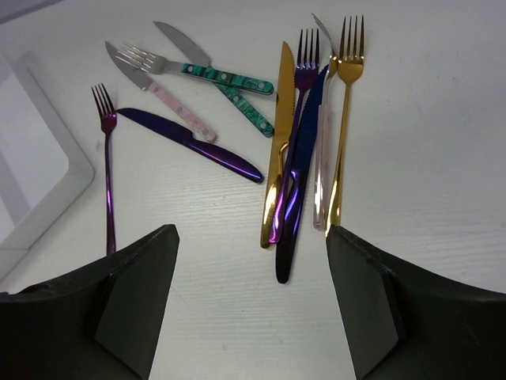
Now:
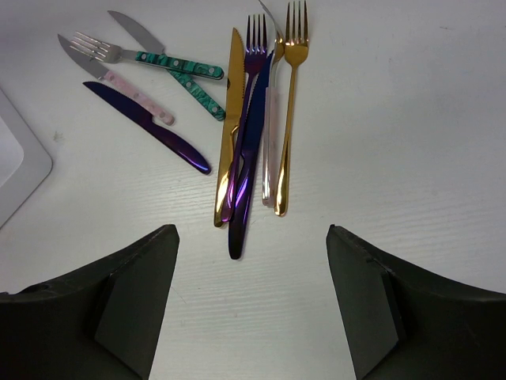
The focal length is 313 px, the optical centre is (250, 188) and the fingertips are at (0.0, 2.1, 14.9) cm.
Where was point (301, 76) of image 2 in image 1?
[356, 94]
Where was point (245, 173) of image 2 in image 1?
[294, 194]
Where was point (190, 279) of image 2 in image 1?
[233, 301]
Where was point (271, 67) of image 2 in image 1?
[325, 84]
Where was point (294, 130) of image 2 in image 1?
[347, 149]
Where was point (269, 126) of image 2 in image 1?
[322, 145]
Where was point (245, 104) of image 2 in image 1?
[295, 122]
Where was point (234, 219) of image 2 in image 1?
[282, 241]
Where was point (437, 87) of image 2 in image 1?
out of view
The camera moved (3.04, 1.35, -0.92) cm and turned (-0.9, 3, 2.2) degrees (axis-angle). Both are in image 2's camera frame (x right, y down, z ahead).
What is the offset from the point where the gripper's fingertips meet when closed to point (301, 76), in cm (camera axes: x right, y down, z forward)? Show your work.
Match in image 1: (356, 94)
Lens distortion: small
Without the rotation = (356, 94) rotated by (0.9, -3, -2.2) degrees = (335, 86)
Parallax in x = 335 − 301 = 34 px
Pixels from centre = 335 − 250 = 85 px
Depth = (focal length × move right − pixels from centre × move ahead) / parallax = (313 × 3.04 − 85 × (-0.92)) / 34 = (951.52 − (-78.2)) / 34 = 1029.72 / 34 = 30.3 cm
Right of the camera ≈ 5.0 cm
Down from the camera ≈ -11.0 cm
Offset = (right, down, depth) − fingertips = (5.0, -11.0, 30.3) − (0.0, 2.1, 14.9) = (5.0, -13.1, 15.4) cm
Would closing now pinch that exact spot? no
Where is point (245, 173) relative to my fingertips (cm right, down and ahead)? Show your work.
Match in image 1: (294, 194)
Lens distortion: small
Without the rotation = (294, 194) rotated by (0.9, -3, -2.2) degrees = (277, 188)
Parallax in x = 277 − 245 = 32 px
Pixels from centre = 277 − 250 = 27 px
Depth = (focal length × move right − pixels from centre × move ahead) / parallax = (313 × 3.04 − 27 × (-0.92)) / 32 = (951.52 − (-24.84)) / 32 = 976.36 / 32 = 30.5 cm
Right of the camera = (x − centre x) × depth / focal length = (245 − 250) × 30.5 / 313 = -0.5 cm
Down from the camera = (y − centre y) × depth / focal length = (173 − 188) × 30.5 / 313 = -1.5 cm
Offset = (right, down, depth) − fingertips = (-0.5, -1.5, 30.5) − (0.0, 2.1, 14.9) = (-0.5, -3.6, 15.6) cm
Would closing now pinch that exact spot? no
